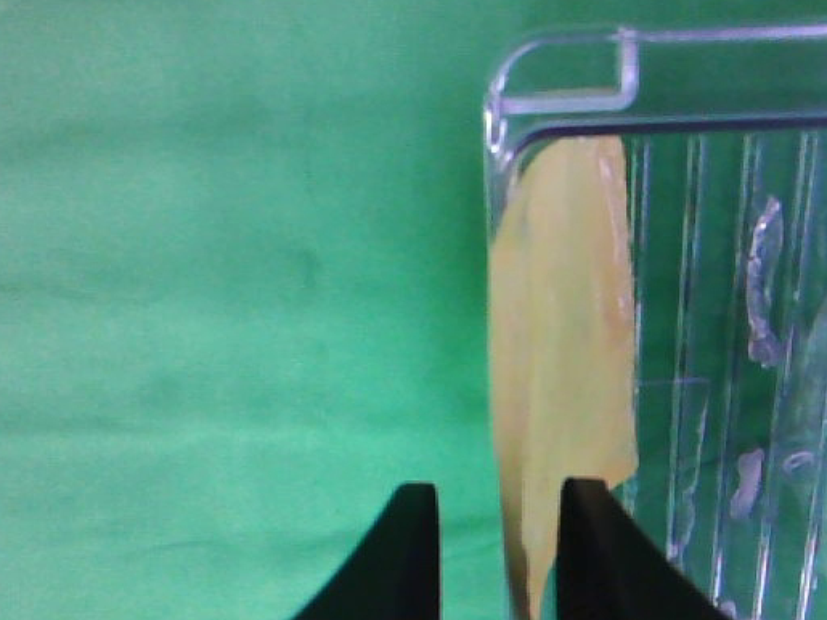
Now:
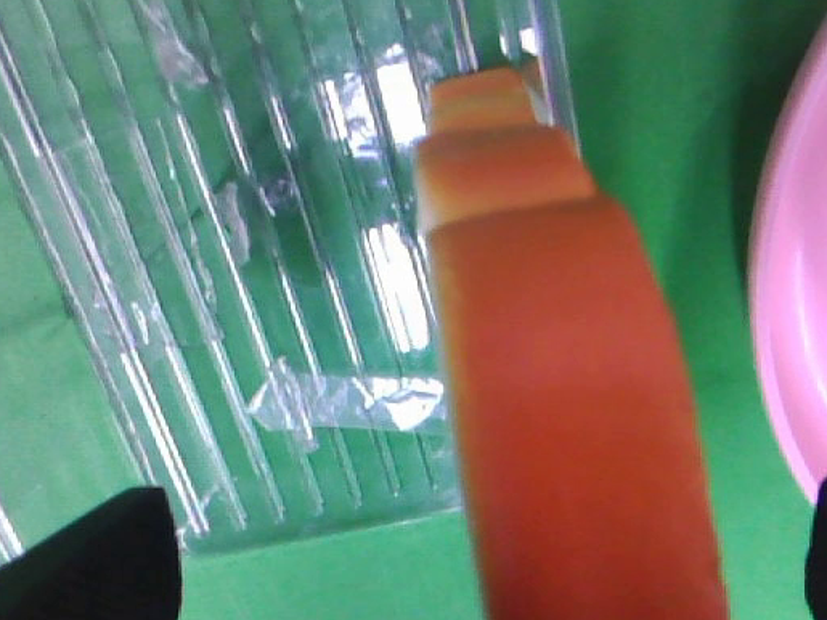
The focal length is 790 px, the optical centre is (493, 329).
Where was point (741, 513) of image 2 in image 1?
out of view
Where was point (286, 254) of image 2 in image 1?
[780, 514]
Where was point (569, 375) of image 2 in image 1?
out of view
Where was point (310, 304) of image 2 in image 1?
[783, 565]
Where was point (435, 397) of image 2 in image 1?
out of view
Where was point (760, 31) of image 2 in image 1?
out of view
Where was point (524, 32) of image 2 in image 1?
out of view
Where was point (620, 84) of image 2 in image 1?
out of view
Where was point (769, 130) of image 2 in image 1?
out of view
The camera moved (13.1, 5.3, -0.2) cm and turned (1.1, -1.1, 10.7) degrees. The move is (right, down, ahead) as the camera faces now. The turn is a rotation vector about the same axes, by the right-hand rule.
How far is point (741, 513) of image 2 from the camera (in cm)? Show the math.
Match in image 1: out of view, so can't triangulate
Estimated depth ≈ 22.0 cm
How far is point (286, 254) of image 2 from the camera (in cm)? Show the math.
Match in image 1: (780, 514)
Lens distortion: small
Corrected for the turn = (780, 514) rotated by (-1.1, 1.1, -10.7) degrees = (830, 473)
Shift in x = 830 − 286 = 544 px
Pixels from centre = 830 − 493 = 337 px
Depth = (focal length × move right − pixels from centre × move ahead) ÷ shift = (790 × 13.1 − 337 × (-0.2)) ÷ 544 = (10349 − (-67.4)) ÷ 544 = 10416.4 ÷ 544 = 19.1 cm
